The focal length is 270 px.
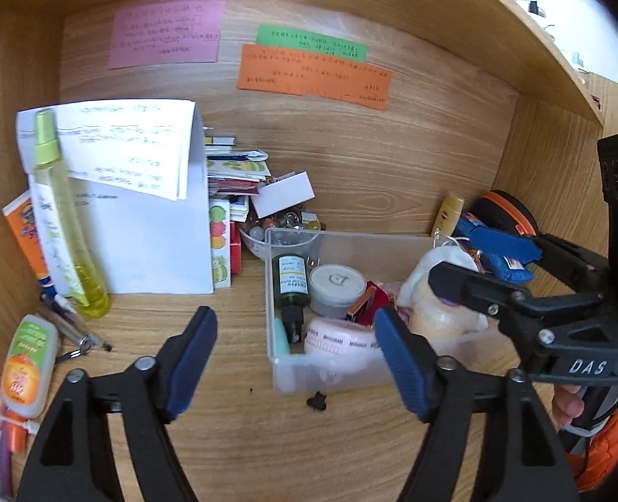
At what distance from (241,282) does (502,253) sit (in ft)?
0.912

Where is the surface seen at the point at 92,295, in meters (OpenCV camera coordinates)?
(-0.227, 0.050, 0.208)

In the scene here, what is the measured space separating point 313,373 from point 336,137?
305 millimetres

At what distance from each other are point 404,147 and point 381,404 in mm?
363

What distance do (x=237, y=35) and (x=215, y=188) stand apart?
0.658 feet

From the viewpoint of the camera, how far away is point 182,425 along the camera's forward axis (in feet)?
0.535

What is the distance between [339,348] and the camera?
194 millimetres

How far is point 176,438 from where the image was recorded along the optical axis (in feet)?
0.499

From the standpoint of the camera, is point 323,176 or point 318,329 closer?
point 318,329

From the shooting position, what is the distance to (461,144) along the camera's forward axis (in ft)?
1.321

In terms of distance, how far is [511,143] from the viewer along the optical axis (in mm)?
401

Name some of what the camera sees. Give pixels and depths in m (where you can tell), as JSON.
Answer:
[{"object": "small black scrap", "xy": [317, 402], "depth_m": 0.204}, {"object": "dark green bottle", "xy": [292, 284], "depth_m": 0.264}, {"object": "desk", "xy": [253, 437], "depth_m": 0.171}, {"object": "tall yellow spray bottle", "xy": [66, 220]}, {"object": "pink jar", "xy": [335, 342], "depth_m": 0.198}, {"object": "clear bin", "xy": [272, 307]}]

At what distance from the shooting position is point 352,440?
0.179 metres

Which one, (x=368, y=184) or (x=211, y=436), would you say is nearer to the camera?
(x=211, y=436)

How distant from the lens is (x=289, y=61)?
0.888 feet

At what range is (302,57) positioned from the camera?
269 mm

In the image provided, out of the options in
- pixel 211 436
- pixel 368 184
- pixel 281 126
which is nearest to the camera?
pixel 211 436

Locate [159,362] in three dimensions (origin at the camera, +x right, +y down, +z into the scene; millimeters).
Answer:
(-48, 37, 71)
